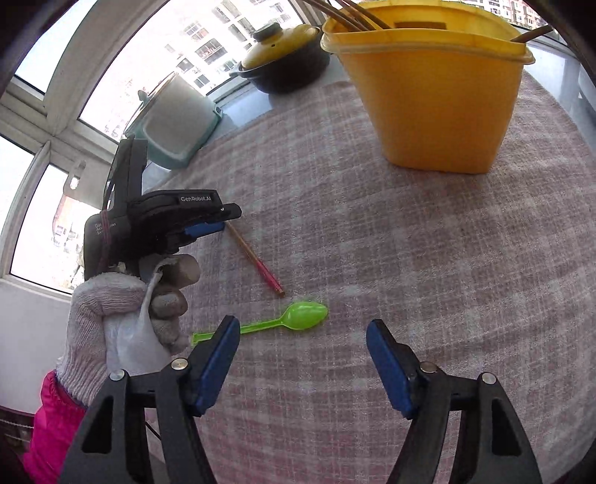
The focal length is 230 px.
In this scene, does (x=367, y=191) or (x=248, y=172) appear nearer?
(x=367, y=191)

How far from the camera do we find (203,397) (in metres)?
0.06

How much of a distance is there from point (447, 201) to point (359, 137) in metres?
0.12

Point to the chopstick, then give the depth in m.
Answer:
[257,262], 0.236 m

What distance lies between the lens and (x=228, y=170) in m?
0.31

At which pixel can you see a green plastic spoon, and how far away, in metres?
[294,318], 0.196 metres

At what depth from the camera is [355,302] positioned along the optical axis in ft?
0.60

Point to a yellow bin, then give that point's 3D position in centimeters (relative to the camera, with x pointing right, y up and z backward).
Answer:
(432, 93), at (8.1, 10.2, -9.5)

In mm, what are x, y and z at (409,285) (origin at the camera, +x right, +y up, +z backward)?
(87, -21, -167)

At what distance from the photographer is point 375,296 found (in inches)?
6.99

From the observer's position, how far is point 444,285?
0.505ft

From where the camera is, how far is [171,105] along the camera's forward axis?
0.955ft

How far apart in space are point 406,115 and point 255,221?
0.19 meters

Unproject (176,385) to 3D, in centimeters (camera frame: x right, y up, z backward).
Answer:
(-4.3, -4.3, -6.2)

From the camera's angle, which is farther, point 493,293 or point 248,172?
point 248,172

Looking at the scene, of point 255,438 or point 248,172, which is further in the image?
point 248,172

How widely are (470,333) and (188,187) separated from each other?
43.5 centimetres

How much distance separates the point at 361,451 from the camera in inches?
5.51

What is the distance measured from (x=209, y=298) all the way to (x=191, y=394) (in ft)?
0.69

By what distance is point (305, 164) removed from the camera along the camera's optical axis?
0.817ft
